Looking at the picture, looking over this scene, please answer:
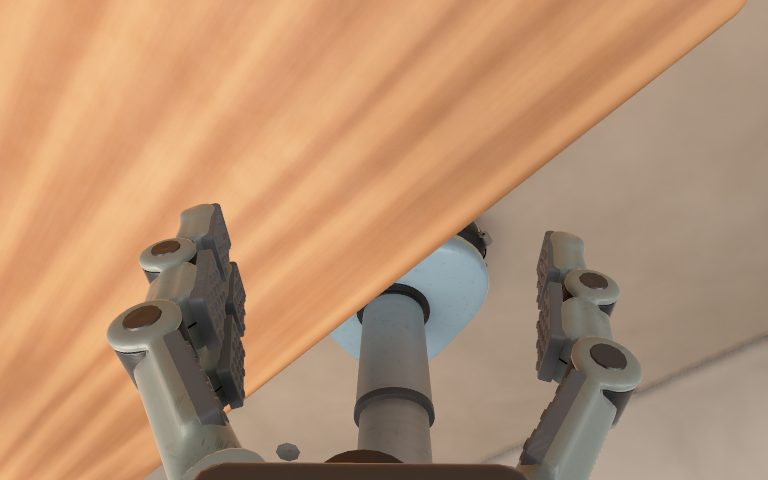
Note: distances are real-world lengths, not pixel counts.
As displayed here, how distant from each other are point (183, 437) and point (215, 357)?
0.152ft

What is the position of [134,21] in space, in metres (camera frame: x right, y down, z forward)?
(-0.146, -0.128, 0.219)

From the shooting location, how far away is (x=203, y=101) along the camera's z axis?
243 millimetres

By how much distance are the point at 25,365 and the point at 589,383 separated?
1.767 ft

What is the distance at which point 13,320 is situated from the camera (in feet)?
1.175

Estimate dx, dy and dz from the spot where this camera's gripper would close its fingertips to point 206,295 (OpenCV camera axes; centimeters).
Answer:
(-4.5, 0.9, -5.2)

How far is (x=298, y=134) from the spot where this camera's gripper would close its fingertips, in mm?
145

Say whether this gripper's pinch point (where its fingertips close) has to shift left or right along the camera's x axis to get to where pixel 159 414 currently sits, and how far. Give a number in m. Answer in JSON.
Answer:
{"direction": "left", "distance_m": 0.043}

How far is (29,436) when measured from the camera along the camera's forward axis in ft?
1.557

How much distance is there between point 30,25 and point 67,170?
9.4cm

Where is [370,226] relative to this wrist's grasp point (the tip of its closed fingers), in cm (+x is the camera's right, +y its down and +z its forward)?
(-1.1, -1.5, 14.8)

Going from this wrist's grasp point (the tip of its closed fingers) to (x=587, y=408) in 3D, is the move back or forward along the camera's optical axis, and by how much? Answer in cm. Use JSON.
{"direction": "back", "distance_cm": 6.7}

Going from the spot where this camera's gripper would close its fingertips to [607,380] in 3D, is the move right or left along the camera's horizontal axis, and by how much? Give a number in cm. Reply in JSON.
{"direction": "right", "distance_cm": 4.9}

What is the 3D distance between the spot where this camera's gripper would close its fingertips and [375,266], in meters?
0.172

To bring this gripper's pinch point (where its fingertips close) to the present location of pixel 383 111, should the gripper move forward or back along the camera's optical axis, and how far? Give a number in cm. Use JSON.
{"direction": "forward", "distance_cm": 9.9}

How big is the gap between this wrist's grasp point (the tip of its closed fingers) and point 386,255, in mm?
164

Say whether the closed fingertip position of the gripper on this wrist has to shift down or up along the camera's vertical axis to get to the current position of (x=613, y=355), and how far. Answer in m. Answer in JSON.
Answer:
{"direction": "down", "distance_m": 0.023}

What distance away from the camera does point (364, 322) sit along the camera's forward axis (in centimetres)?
92.3

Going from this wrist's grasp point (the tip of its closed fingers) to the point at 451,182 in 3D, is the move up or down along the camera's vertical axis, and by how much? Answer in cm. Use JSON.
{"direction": "up", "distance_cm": 4.7}

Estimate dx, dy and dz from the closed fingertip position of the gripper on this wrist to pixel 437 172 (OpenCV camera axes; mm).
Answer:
(38, -53, 123)
